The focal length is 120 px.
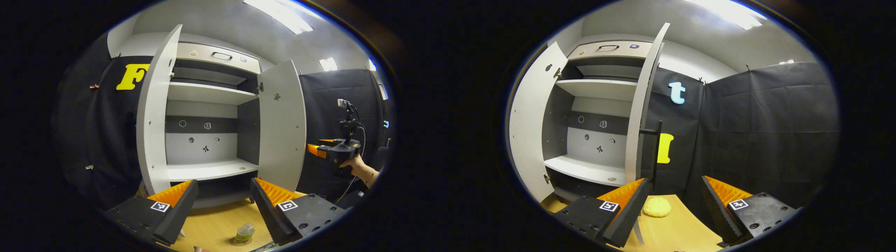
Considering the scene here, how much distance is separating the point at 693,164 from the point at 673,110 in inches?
25.89

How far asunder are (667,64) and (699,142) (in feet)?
3.771

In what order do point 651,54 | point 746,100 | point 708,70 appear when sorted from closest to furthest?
point 651,54 → point 746,100 → point 708,70

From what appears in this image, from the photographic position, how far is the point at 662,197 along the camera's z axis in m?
0.774

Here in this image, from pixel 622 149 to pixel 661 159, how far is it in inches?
19.15

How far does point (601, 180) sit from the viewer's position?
342mm

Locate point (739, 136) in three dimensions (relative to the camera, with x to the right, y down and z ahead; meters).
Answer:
(0.523, 0.070, 0.762)

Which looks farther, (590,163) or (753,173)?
(753,173)

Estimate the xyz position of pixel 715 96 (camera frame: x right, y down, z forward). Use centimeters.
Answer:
(43.9, -38.0, 105.6)

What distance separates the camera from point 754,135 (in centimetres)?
65.2

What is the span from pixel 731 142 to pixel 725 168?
24.8 centimetres

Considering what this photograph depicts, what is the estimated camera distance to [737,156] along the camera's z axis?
733 mm

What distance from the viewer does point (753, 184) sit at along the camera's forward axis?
546 millimetres

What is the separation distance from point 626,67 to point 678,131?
784mm

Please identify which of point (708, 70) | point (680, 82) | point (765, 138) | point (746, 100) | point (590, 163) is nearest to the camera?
point (590, 163)

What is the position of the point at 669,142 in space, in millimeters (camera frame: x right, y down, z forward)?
(-26, 148, 1039)

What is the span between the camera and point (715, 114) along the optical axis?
3.314 ft

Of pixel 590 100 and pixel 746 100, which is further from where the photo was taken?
pixel 746 100

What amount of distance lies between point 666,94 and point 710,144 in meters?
0.683

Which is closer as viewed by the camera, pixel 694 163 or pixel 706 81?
pixel 694 163

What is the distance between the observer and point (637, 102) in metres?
0.149

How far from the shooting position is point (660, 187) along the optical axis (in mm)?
1006

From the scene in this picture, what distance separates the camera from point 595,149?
1.792 ft
